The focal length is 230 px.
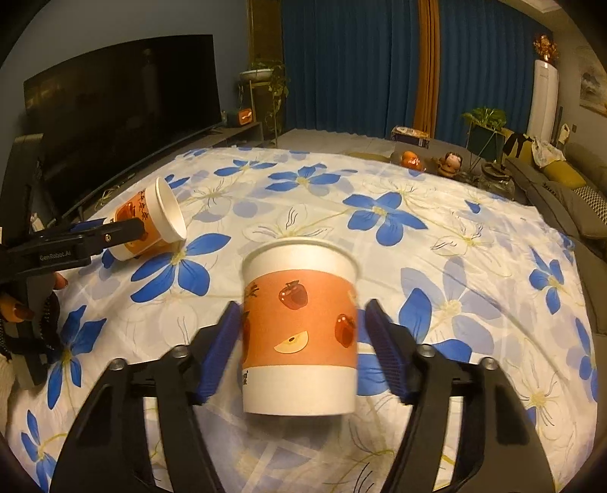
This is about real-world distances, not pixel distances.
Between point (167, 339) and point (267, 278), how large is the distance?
0.107 m

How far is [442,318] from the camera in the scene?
0.149 meters

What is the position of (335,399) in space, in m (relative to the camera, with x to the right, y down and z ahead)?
(0.013, 0.057, 0.075)

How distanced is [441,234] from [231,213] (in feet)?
0.776

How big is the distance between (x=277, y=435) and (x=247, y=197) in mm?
258

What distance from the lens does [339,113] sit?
2.639 m

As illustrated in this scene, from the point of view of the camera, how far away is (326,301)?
0.322 ft

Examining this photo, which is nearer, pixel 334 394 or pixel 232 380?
pixel 334 394

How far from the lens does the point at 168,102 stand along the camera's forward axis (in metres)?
1.151

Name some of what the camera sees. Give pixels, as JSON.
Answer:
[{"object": "dark TV", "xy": [121, 110]}]

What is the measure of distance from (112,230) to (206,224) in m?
0.124

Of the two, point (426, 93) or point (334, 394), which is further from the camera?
point (426, 93)

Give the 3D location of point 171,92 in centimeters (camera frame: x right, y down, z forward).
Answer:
(-87.2, -104.1, 113.1)

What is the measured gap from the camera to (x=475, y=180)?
2.141 ft

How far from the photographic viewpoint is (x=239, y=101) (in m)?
1.887

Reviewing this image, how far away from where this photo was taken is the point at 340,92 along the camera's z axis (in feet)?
8.027

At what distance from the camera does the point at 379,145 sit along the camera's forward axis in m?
2.406

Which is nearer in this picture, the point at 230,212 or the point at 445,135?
the point at 230,212
